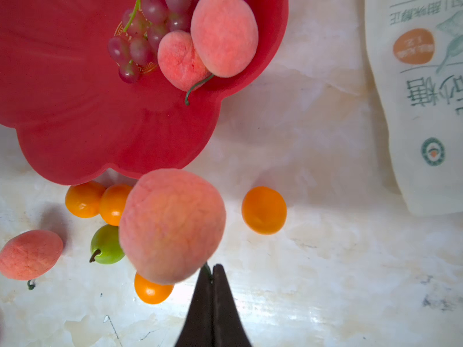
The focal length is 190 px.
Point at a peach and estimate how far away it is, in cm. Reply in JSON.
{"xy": [172, 224], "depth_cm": 6.7}
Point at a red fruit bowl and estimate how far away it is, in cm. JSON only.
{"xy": [91, 123], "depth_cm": 17.9}
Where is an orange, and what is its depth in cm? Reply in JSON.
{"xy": [114, 198], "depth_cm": 15.8}
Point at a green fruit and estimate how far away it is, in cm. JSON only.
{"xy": [106, 251], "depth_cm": 15.6}
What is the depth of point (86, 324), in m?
0.19
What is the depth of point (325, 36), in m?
0.15
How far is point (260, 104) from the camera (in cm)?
16.4
